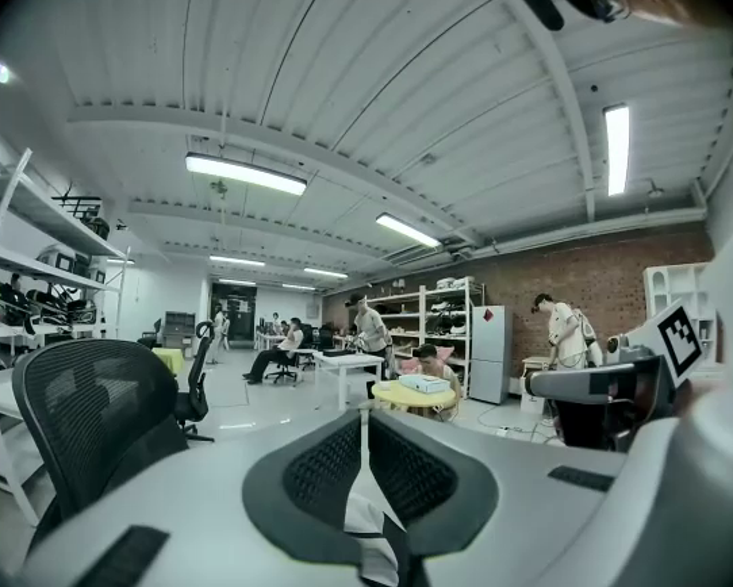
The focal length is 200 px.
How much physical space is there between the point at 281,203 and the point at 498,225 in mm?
3554

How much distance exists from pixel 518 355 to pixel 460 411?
1479 millimetres

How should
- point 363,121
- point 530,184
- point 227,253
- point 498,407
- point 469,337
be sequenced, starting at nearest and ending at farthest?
point 363,121 < point 530,184 < point 498,407 < point 469,337 < point 227,253

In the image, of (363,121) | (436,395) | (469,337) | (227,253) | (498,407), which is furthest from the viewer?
(227,253)

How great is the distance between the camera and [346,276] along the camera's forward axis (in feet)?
18.029

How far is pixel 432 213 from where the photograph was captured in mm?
2760

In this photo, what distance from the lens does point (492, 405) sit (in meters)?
2.531

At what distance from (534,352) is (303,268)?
5.240 meters

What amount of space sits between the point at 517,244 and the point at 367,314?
2723 millimetres

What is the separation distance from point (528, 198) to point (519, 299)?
1.663 m

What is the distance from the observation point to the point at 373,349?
105.79 inches

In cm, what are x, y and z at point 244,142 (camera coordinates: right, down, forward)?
(-108.4, -137.8, 145.8)

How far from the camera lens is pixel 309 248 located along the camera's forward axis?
14.961ft

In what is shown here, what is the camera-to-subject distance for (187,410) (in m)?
1.125

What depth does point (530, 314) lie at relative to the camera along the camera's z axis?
2871 mm

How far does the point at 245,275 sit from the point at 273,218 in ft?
8.095

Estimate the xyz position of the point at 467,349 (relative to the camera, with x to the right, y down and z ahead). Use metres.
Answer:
(1.662, 0.907, 3.093)

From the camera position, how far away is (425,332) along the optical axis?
12.876 ft

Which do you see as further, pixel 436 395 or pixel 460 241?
pixel 460 241

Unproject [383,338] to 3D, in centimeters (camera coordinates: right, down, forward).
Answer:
(23.2, 61.5, 271.9)

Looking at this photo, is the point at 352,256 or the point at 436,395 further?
the point at 352,256

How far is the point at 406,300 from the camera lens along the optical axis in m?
4.714

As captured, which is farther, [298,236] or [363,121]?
[298,236]
